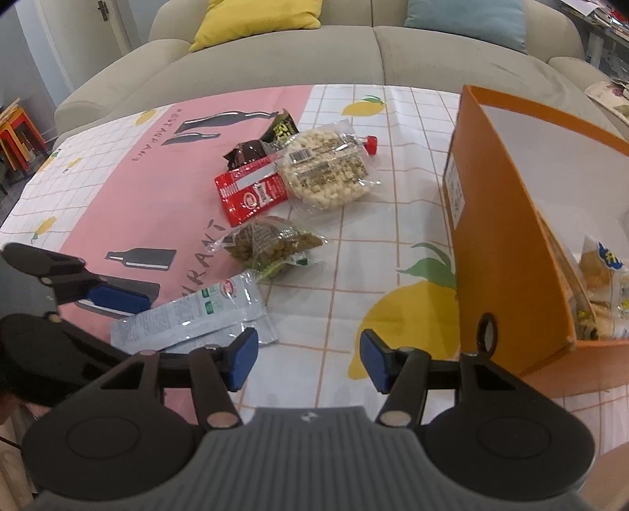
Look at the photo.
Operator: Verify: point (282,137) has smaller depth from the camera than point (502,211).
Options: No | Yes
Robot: No
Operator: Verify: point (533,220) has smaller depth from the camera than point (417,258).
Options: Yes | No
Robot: Yes
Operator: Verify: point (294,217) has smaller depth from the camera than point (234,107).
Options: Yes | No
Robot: Yes
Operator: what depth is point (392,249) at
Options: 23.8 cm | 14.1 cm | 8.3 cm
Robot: 23.8 cm
